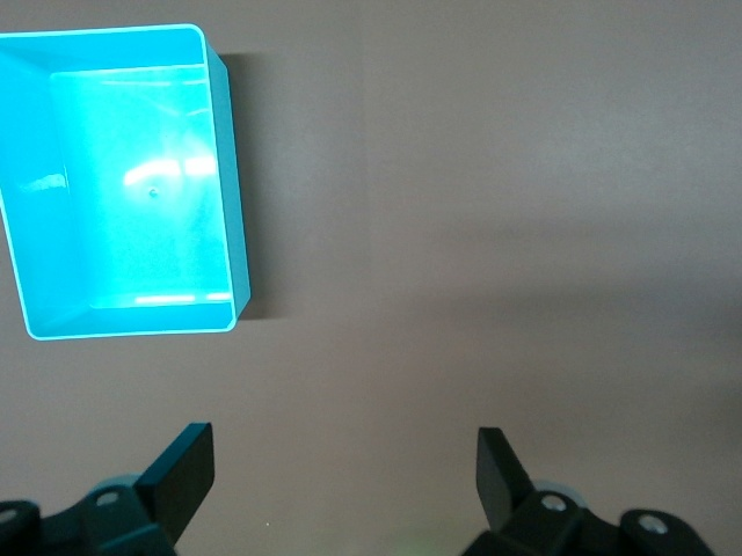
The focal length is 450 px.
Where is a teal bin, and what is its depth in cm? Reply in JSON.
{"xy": [122, 213], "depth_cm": 57.9}
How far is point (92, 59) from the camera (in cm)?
51.5
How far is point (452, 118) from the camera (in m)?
0.557
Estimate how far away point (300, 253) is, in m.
0.589
